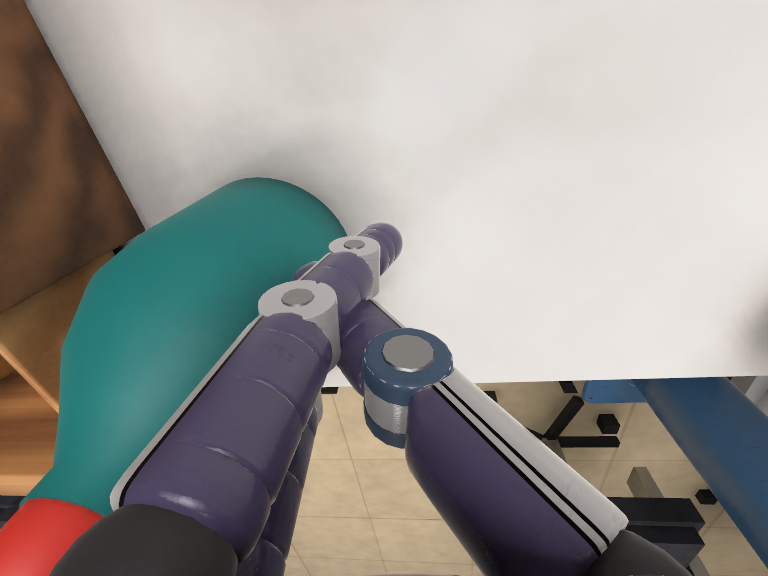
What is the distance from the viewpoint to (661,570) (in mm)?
42

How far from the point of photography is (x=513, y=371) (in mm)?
273

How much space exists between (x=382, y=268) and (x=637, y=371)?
10.25 inches

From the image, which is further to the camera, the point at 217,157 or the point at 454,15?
the point at 217,157

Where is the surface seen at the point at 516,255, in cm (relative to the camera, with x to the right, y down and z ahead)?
(8.6, -2.1, 21.8)

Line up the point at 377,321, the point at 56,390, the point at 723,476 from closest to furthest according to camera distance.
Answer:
the point at 377,321 → the point at 56,390 → the point at 723,476

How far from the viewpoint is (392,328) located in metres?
0.085

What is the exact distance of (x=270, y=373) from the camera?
0.056m

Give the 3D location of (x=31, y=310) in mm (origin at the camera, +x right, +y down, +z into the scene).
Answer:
(-183, 12, 174)

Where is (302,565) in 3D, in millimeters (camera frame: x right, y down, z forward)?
(-597, 2034, 2461)

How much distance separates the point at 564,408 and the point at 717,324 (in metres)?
1.152

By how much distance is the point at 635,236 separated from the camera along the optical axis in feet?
0.675

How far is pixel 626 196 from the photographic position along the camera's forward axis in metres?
0.194

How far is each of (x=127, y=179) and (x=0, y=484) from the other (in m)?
0.205

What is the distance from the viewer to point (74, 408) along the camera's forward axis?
0.103 meters

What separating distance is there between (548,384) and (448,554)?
63.88 inches

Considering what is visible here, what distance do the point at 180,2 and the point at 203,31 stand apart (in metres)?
0.014

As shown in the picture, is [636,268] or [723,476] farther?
[723,476]

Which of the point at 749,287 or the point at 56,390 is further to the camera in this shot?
the point at 749,287

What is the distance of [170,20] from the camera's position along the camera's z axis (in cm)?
16.6

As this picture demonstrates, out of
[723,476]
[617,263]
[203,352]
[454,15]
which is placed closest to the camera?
[203,352]

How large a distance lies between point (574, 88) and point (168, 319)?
0.208 meters

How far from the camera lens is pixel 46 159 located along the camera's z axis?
17.1 cm
